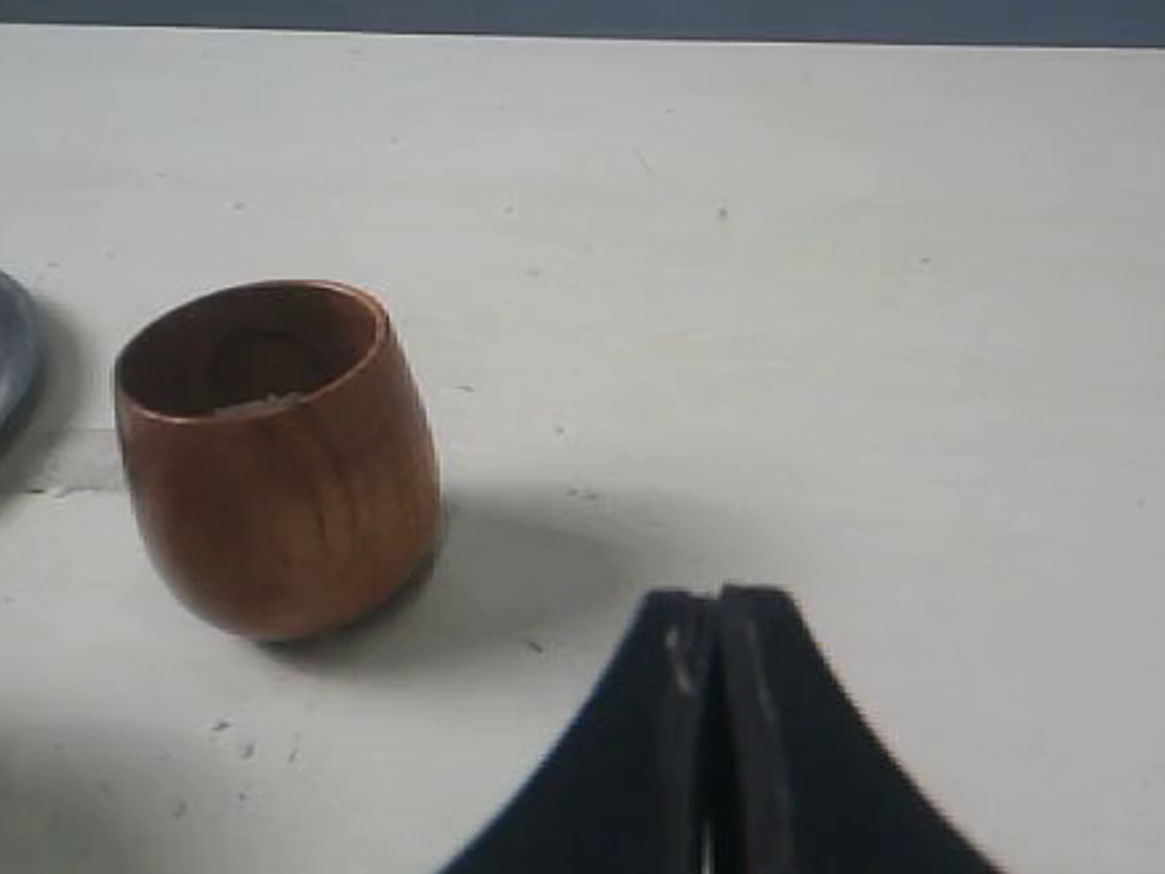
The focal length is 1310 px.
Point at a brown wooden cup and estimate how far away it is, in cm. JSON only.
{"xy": [278, 451], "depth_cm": 30.6}
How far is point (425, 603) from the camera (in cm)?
36.3
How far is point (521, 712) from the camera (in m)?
0.331
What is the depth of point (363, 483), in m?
0.321
